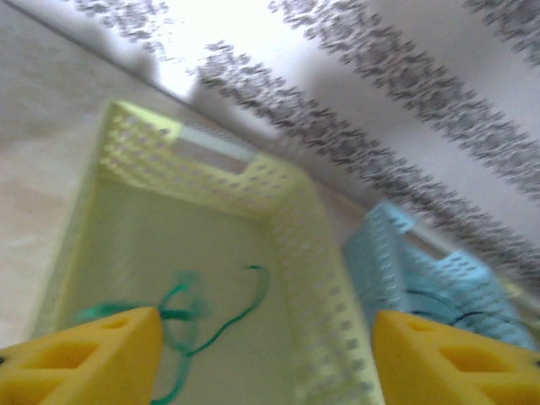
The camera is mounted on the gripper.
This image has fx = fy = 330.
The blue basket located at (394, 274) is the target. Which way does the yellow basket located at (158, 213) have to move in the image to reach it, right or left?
Right.
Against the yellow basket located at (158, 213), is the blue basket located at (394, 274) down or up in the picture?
Down.
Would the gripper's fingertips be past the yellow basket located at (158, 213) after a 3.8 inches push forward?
No.
